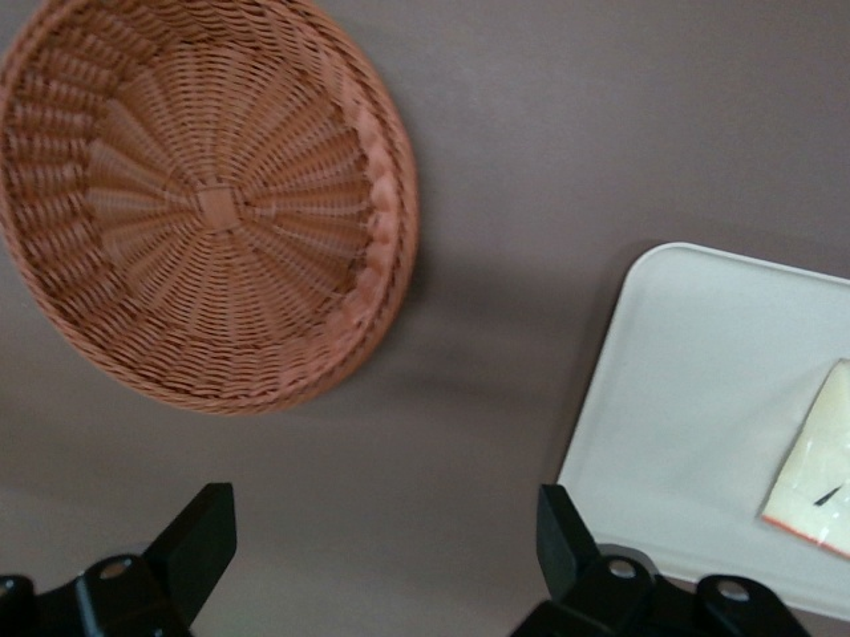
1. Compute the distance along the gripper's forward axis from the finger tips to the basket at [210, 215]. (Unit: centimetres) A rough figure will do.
23
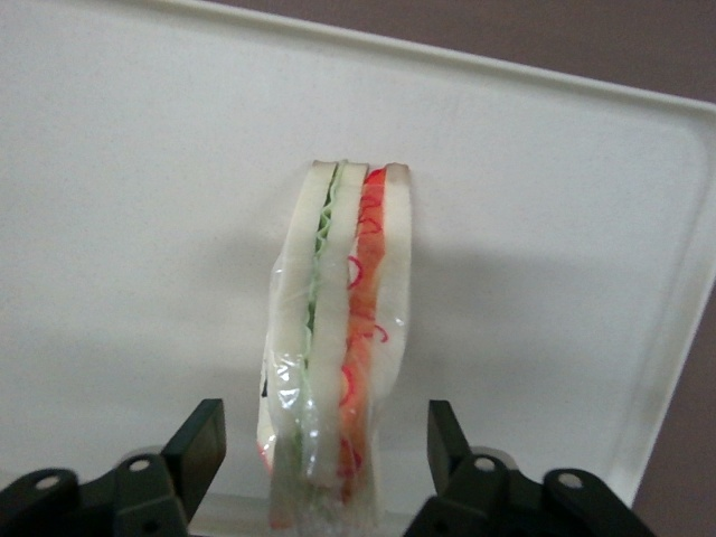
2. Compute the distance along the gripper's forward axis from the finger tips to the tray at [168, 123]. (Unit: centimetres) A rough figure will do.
5
